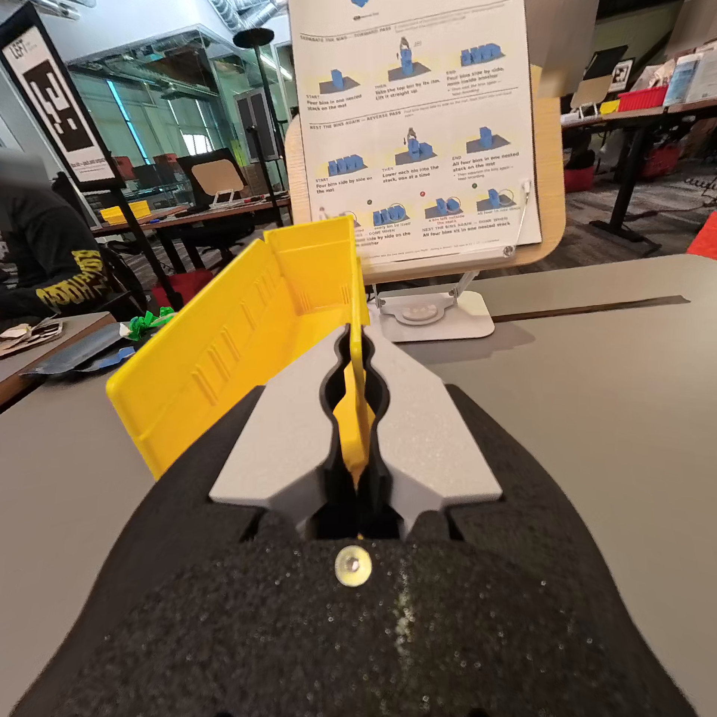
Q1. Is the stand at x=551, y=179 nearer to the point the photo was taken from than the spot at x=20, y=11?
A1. Yes.

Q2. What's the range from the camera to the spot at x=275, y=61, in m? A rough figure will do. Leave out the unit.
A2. 4.82

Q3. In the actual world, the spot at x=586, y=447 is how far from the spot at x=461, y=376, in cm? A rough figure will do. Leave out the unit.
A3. 15

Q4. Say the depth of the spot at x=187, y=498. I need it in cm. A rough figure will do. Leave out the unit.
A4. 6

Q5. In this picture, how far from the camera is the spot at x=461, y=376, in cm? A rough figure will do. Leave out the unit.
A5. 39

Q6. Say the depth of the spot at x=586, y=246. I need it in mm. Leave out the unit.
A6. 2250

